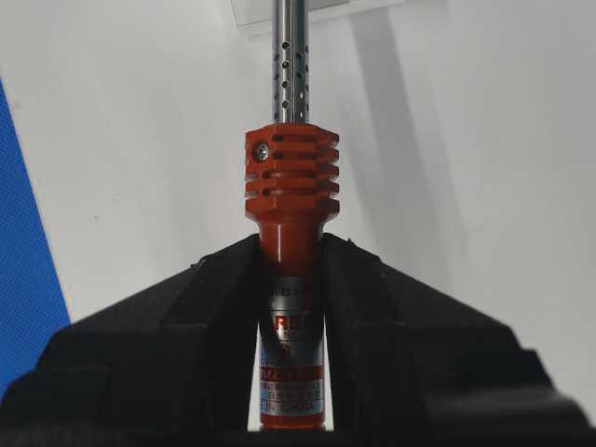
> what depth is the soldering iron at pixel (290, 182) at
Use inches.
Approximately 5.7 inches.
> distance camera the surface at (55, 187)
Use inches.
The surface at (55, 187) sits about 8.5 inches away.
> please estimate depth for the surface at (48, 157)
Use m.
The camera is 0.216 metres from the surface at (48, 157).
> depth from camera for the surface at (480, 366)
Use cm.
That's 7.6 centimetres.
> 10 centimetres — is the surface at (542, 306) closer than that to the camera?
No
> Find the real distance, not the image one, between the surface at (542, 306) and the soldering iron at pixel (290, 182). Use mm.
122 millimetres or so.
